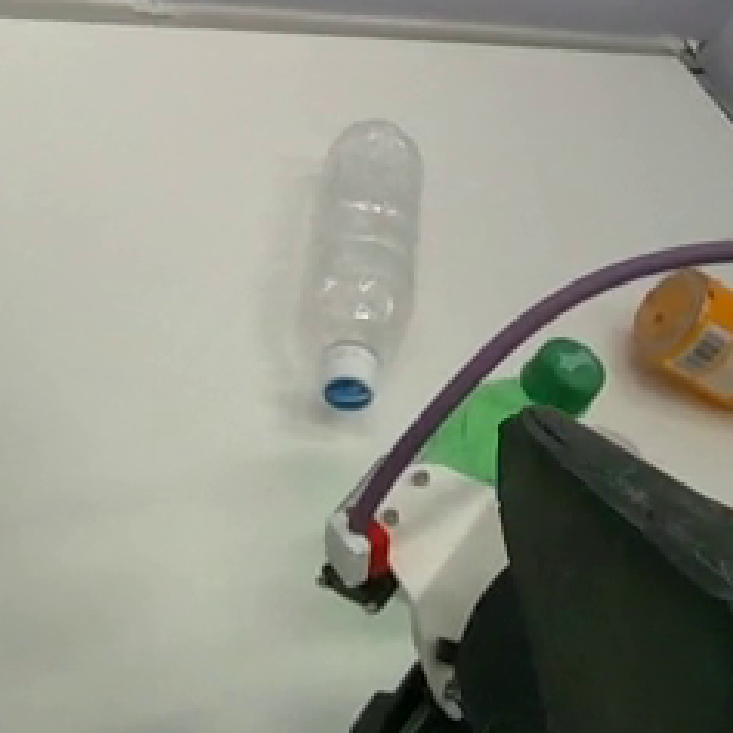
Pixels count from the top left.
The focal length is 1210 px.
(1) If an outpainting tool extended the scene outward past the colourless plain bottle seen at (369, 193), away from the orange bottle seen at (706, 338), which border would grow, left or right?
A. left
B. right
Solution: A. left
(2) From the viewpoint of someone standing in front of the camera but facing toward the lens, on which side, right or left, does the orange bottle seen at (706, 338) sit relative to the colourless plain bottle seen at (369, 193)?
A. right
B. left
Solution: B. left
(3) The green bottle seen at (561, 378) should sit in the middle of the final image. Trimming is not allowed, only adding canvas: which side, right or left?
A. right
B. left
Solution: A. right
